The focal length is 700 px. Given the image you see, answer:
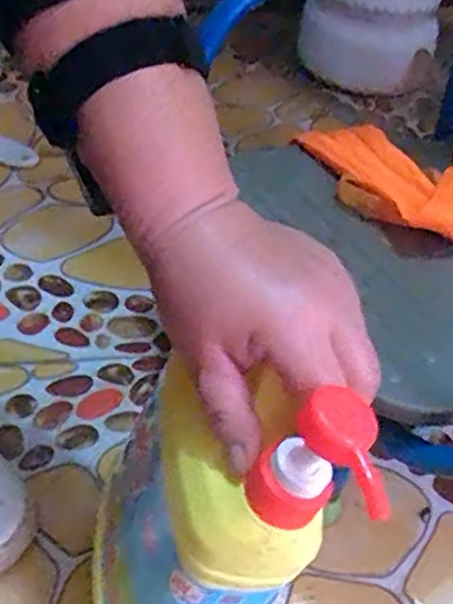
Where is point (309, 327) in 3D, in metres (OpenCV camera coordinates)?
(0.034, 0.011, 0.286)

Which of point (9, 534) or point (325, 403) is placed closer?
point (325, 403)

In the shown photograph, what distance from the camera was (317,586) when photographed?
449 millimetres

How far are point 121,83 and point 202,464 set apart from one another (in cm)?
16.8

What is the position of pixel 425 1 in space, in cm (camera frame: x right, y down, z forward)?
(23.9, -35.8, 82.9)

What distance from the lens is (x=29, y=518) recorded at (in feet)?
1.490

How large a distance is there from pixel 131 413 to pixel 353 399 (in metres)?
0.309

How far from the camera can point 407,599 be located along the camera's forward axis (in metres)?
0.440

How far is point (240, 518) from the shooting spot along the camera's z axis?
0.281 m

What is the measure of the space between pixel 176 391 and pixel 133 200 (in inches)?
3.47

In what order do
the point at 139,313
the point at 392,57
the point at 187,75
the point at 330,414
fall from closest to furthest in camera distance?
the point at 330,414, the point at 187,75, the point at 139,313, the point at 392,57

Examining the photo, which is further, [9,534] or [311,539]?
[9,534]

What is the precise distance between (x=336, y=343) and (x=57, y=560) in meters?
0.277

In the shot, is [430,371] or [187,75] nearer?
[187,75]

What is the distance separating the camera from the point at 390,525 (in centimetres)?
47.6

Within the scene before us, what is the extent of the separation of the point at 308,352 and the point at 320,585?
0.781 ft

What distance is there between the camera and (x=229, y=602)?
31.1 cm

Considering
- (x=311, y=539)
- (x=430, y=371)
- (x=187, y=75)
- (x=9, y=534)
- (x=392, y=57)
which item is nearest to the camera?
(x=311, y=539)

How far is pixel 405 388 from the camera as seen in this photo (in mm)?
376

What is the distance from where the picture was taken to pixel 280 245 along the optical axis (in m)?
0.317

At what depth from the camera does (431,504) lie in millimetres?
488

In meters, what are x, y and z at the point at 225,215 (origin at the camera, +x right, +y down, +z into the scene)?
(0.000, -0.039, 0.317)

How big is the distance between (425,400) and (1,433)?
0.323 m
